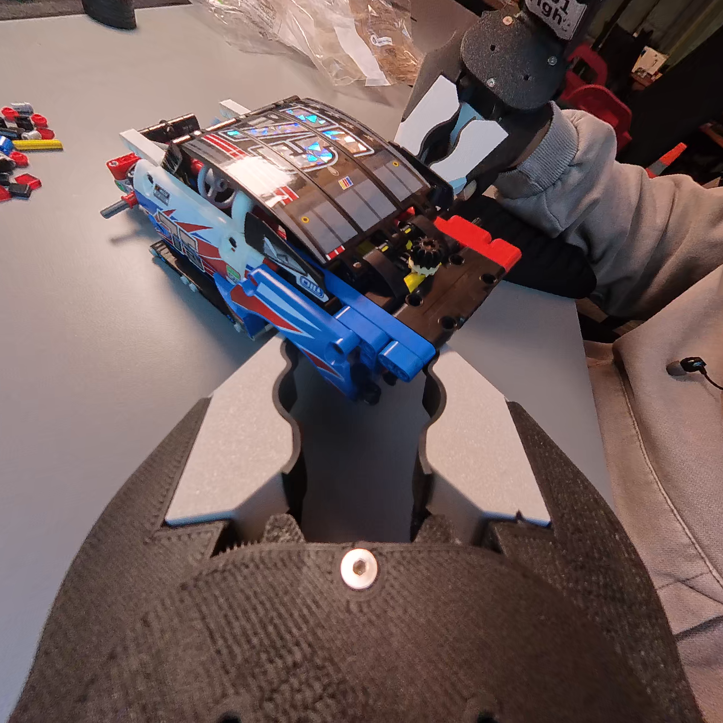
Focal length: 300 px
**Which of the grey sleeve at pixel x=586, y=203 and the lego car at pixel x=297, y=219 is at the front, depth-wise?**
lego car

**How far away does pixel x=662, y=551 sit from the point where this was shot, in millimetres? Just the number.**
178

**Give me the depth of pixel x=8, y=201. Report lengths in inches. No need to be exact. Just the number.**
7

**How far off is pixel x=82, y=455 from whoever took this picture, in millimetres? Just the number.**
126

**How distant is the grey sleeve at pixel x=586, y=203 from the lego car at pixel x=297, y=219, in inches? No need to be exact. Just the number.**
13

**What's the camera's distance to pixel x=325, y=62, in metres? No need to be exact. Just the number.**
0.39

